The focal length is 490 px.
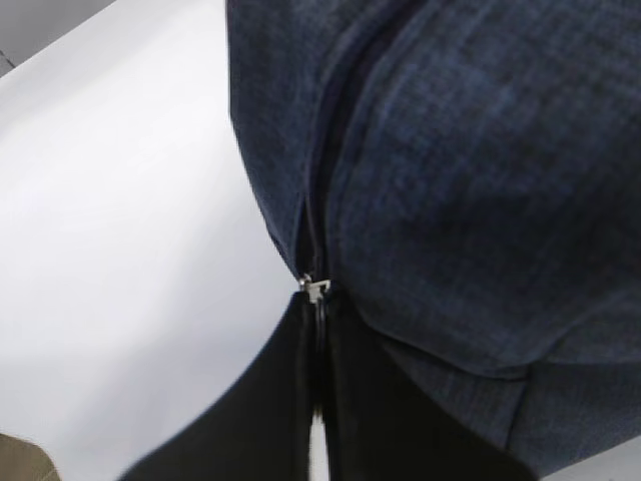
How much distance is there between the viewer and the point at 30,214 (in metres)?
0.380

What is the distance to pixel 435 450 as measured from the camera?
6.1 centimetres

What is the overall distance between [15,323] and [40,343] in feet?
0.105

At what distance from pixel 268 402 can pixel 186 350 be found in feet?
0.650

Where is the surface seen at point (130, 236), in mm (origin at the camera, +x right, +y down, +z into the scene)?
(-127, 10, 328)

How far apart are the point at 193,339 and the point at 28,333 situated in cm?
11.8

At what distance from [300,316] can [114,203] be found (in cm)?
29.2

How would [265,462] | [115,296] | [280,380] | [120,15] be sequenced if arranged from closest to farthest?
1. [265,462]
2. [280,380]
3. [115,296]
4. [120,15]

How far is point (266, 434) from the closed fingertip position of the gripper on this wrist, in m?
0.056

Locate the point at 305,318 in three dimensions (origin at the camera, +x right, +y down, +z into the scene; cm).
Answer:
(-0.3, 2.0, 10.4)

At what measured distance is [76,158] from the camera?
0.410 metres

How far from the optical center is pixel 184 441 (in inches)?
2.54

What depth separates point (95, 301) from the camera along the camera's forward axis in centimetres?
30.1

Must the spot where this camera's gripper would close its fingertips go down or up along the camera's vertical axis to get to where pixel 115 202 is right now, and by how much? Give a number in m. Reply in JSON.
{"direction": "up", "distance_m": 0.040}

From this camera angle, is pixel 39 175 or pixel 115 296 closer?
pixel 115 296

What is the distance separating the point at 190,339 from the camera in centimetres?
26.2

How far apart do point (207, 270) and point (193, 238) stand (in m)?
0.029

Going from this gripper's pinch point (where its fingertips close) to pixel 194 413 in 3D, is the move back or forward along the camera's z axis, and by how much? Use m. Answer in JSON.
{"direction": "forward", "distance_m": 0.113}

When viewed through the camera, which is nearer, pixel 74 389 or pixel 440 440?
pixel 440 440

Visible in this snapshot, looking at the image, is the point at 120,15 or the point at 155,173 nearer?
the point at 155,173

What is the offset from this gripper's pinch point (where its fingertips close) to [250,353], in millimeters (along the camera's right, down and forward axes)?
(-34, 40, 125)

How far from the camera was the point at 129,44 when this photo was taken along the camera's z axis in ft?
1.702

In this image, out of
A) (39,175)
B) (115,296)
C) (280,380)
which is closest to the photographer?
(280,380)

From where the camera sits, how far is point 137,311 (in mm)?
285

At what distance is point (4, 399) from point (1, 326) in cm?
5.6

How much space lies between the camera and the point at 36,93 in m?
0.514

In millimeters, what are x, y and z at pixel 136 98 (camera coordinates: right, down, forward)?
(-166, -111, 442)
